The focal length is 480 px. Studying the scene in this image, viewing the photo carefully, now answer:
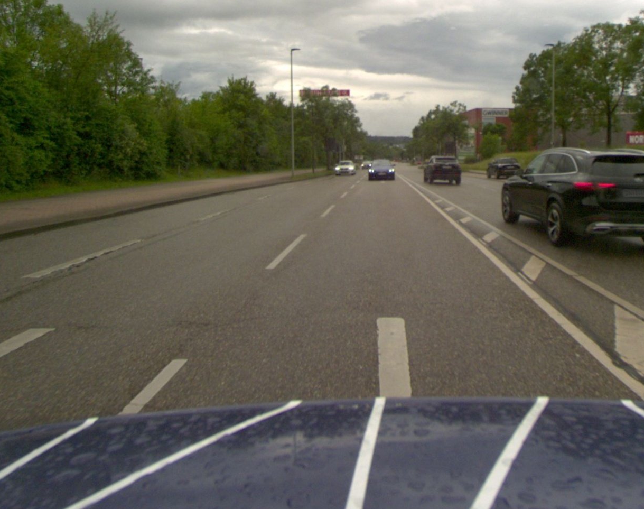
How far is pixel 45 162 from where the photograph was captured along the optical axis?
21.5 m

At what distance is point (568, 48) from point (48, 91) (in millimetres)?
45844

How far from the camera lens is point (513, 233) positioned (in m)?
10.0

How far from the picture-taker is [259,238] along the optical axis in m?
10.7

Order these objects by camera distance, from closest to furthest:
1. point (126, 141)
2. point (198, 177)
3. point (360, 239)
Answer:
point (360, 239)
point (126, 141)
point (198, 177)

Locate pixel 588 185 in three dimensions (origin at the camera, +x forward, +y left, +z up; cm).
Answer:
(651, -389, 96)

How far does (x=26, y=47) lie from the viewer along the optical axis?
74.8 feet

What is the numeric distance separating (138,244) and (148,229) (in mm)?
2110

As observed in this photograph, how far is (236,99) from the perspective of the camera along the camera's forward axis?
46.8 meters

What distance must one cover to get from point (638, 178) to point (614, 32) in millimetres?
37741

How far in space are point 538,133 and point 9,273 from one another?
47930 mm

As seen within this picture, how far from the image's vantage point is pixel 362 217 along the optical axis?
13.0 m

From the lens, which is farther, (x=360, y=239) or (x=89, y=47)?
(x=89, y=47)

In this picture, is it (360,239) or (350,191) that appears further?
(350,191)

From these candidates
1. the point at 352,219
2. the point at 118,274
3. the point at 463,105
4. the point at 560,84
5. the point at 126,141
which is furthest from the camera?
the point at 463,105

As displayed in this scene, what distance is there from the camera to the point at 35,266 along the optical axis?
875cm

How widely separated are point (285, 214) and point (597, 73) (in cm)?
3522

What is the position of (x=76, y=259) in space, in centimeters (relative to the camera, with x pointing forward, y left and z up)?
(909, 415, -1)

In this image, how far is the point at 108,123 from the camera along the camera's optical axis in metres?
25.6

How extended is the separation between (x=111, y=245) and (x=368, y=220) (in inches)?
230

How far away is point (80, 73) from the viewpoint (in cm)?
2412

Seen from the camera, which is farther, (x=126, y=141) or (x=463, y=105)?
(x=463, y=105)

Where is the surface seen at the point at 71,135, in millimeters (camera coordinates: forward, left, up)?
(22727, 11176, 5528)
